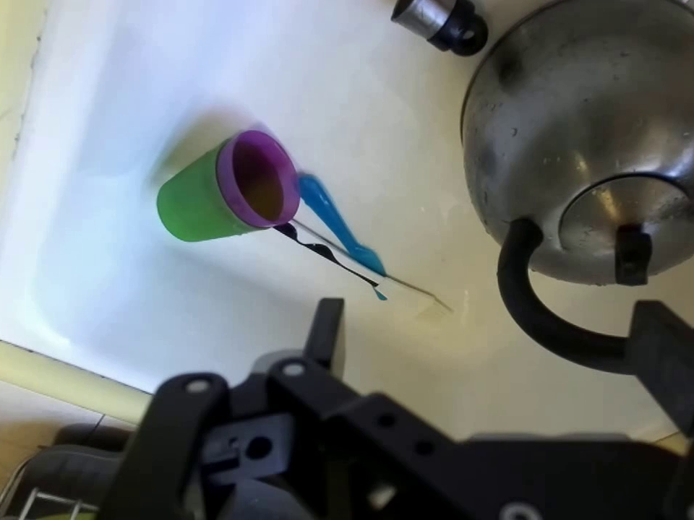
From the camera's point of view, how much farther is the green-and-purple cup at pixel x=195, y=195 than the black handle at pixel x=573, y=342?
Around 16.9cm.
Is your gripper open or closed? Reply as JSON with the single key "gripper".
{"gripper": "open"}
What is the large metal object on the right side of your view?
A kettle
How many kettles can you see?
There is one kettle.
